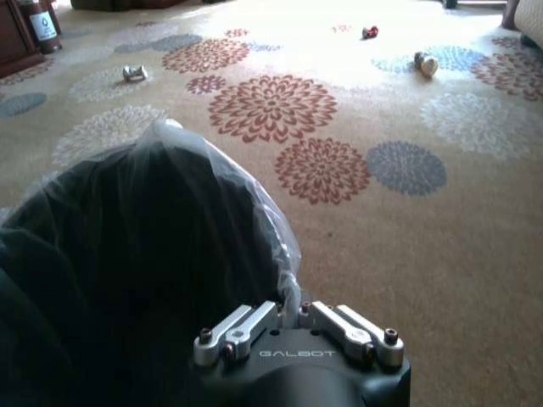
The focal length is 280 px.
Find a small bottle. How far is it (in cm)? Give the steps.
Location: (424, 63)
Edges: (414, 59), (436, 70)
Size in pixels = √((436 - 414)² + (70 - 59)²) = 25 px
Actual size ≈ 12.3 cm
Distance = focal length × actual size / size in pixels = 280 × 12.3 / 25 = 137.8 cm
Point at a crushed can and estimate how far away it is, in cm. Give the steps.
Location: (134, 74)
Edges: (122, 74), (147, 74)
Size in pixels = 147 - 122 = 25 px
Actual size ≈ 12.9 cm
Distance = focal length × actual size / size in pixels = 280 × 12.9 / 25 = 144.5 cm
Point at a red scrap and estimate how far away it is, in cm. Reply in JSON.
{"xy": [369, 32], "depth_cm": 183.4}
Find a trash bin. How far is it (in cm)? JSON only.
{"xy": [127, 279], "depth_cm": 22.4}
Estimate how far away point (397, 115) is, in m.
1.110
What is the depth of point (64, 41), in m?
2.189
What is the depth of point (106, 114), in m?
1.262
